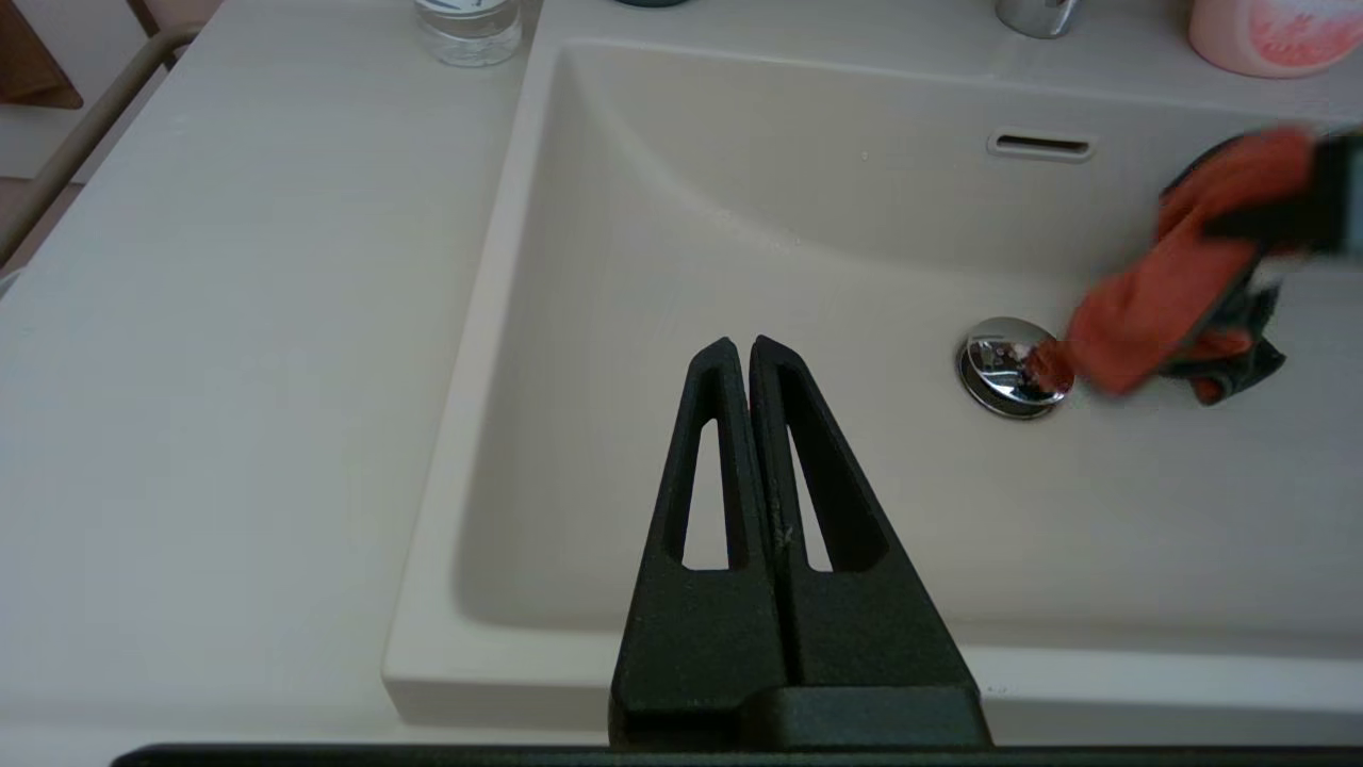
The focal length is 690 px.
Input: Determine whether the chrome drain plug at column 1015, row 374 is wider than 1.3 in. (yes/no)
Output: yes
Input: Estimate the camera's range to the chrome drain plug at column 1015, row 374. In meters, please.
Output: about 0.422 m
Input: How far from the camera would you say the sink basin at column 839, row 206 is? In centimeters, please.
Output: about 44.4 cm
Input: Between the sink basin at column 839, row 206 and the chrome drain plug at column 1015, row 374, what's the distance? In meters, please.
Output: about 0.153 m
